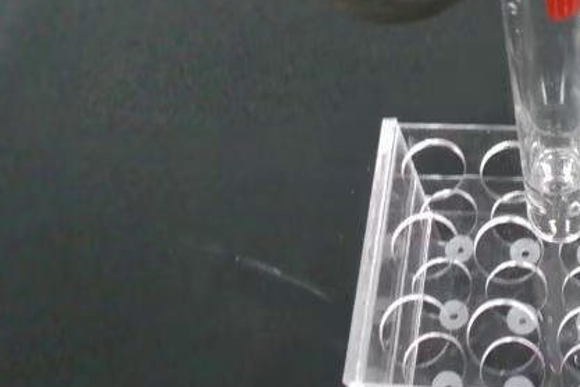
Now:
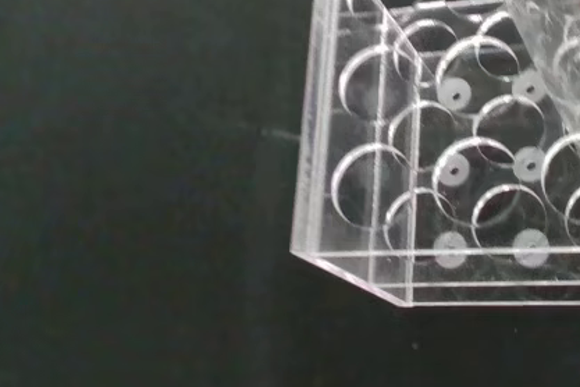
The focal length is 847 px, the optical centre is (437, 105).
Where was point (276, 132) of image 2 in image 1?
[250, 262]
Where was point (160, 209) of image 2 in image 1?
[134, 316]
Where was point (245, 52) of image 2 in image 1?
[228, 187]
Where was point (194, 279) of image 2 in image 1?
[157, 382]
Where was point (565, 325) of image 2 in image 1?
out of view
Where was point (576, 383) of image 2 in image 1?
out of view
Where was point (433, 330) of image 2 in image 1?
out of view
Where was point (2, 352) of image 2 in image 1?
out of view
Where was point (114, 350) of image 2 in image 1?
out of view
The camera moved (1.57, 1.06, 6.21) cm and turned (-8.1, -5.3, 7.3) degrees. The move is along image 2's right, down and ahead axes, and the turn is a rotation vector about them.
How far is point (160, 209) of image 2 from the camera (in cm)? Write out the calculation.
Same point in image 1: (134, 316)
Lens distortion: small
With the camera's turn undone = (134, 316) rotated by (8.1, 5.3, -7.3) degrees = (247, 218)
Parallax in x = 247 - 160 = 87 px
Pixels from centre = 247 - 437 = -190 px
Depth = (focal length * move right - pixels from centre * move ahead) / parallax = (847 * 1.57 - (-190) * 6.21) / 87 = (1329.79 - (-1179.9)) / 87 = 2509.69 / 87 = 28.8 cm
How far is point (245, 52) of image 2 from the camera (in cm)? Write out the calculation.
Same point in image 1: (228, 187)
Lens distortion: small
With the camera's turn undone = (228, 187) rotated by (8.1, 5.3, -7.3) degrees = (315, 87)
Parallax in x = 315 - 245 = 70 px
Pixels from centre = 315 - 437 = -122 px
Depth = (focal length * move right - pixels from centre * move ahead) / parallax = (847 * 1.57 - (-122) * 6.21) / 70 = (1329.79 - (-757.62)) / 70 = 2087.41 / 70 = 29.8 cm
